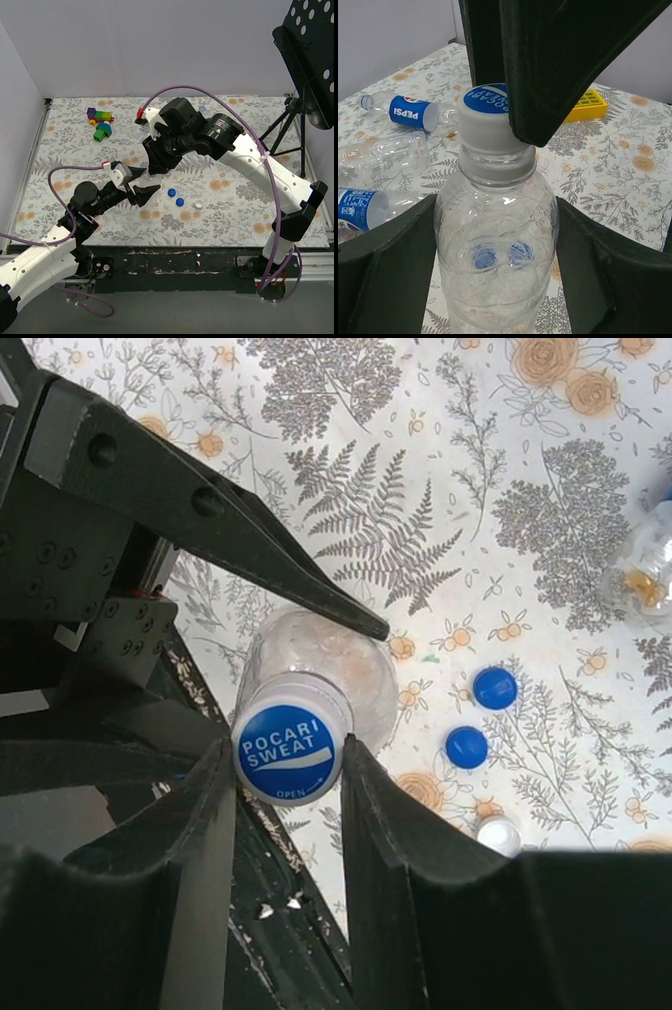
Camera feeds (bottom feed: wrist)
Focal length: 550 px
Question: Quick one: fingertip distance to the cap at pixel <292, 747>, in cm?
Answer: Around 1.1 centimetres to the cap at pixel <292, 747>.

